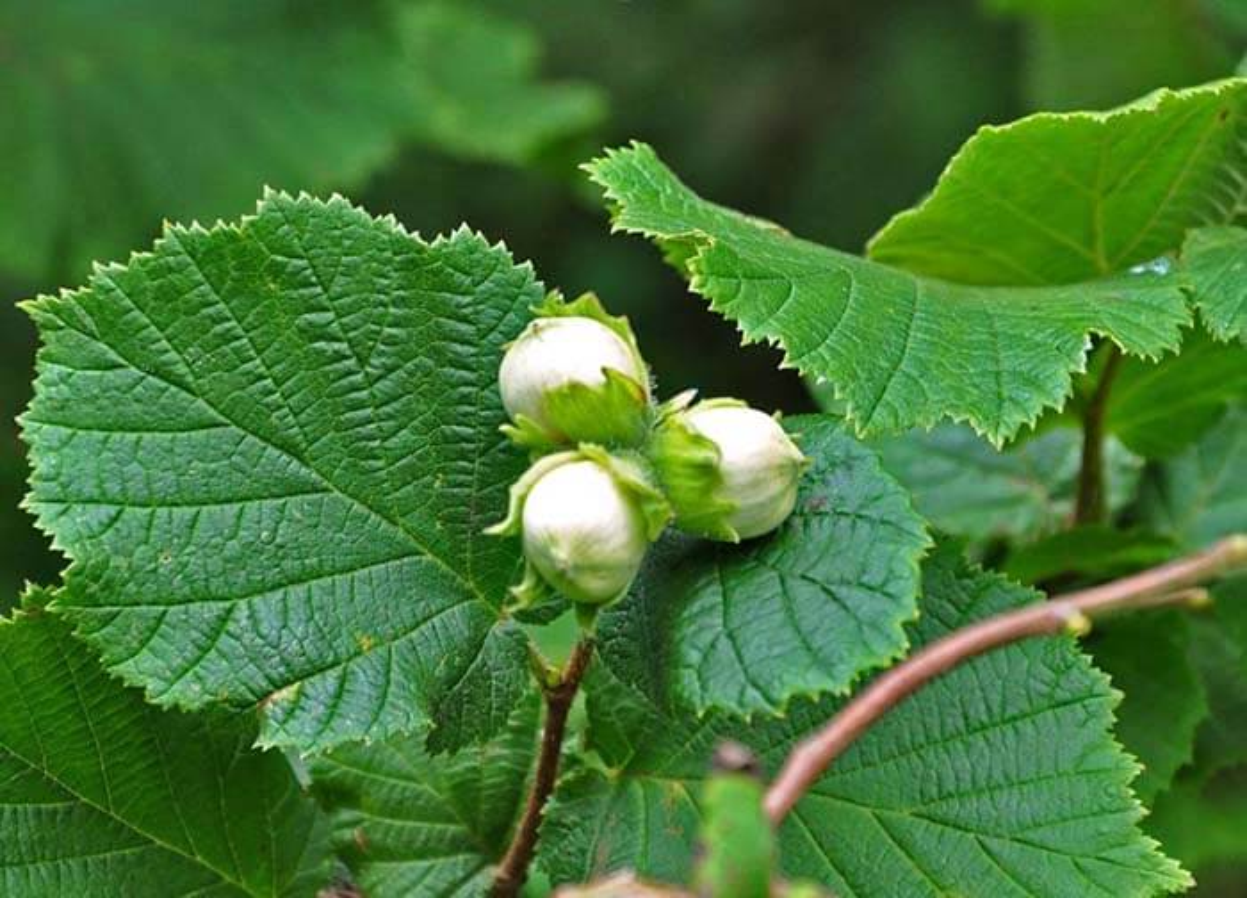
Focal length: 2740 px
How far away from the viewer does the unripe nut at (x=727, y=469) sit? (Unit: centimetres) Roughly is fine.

35 cm.

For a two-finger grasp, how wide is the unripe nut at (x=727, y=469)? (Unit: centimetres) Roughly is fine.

2 cm.

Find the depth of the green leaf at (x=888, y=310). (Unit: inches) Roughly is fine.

15 in.

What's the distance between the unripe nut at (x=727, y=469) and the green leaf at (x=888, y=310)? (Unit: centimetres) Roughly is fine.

6 cm.

